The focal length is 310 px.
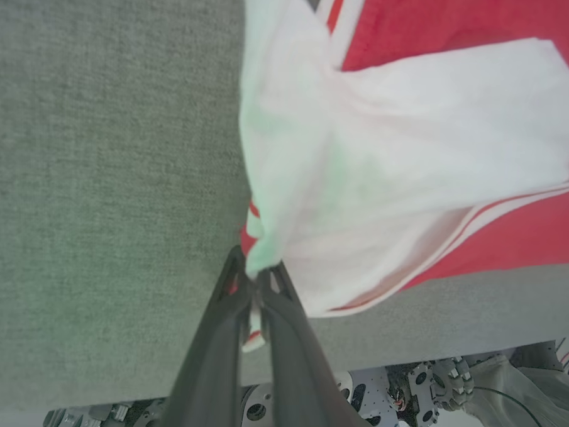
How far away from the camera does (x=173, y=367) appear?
0.131 m

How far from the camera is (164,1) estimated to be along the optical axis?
0.276 ft

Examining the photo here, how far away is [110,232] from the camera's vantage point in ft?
0.332

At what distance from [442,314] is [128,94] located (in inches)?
7.69

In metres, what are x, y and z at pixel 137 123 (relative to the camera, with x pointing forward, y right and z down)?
(0.092, -0.046, -0.028)

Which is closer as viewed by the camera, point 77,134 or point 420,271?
point 77,134

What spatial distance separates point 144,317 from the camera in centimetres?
11.7

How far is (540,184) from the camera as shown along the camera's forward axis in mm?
147

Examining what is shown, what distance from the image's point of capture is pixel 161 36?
3.42 inches

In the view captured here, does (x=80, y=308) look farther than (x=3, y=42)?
Yes

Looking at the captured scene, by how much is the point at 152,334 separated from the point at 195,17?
11.6cm

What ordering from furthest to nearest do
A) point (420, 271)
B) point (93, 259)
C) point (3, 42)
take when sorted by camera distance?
point (420, 271), point (93, 259), point (3, 42)

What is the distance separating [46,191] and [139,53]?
0.170ft

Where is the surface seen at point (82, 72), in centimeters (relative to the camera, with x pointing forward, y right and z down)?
(8.3, -5.9, -4.1)

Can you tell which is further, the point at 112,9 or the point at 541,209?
the point at 541,209

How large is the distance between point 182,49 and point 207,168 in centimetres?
3.8

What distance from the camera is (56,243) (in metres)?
0.097

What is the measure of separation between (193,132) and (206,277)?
0.183ft

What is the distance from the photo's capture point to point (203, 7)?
88mm

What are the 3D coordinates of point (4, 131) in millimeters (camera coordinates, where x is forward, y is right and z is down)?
(81, -82, -24)

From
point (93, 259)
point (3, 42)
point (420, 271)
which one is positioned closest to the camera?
point (3, 42)

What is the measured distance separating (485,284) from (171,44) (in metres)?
0.205

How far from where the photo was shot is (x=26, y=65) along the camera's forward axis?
7.7 centimetres
